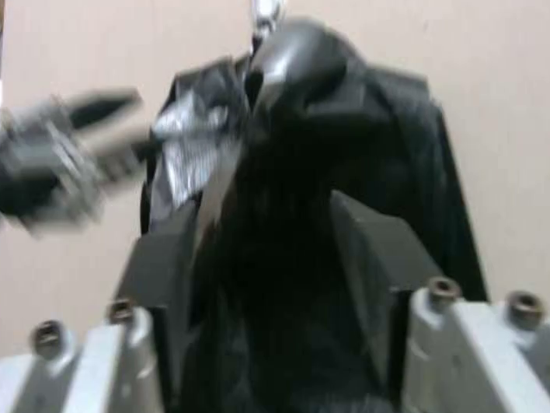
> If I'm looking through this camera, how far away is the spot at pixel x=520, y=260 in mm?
approximately 335 millimeters
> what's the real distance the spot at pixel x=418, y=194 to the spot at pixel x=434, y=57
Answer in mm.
approximately 123 millimeters
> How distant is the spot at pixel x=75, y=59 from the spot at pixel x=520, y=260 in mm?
approximately 659 millimeters
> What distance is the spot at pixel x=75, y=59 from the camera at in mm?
approximately 617 millimeters
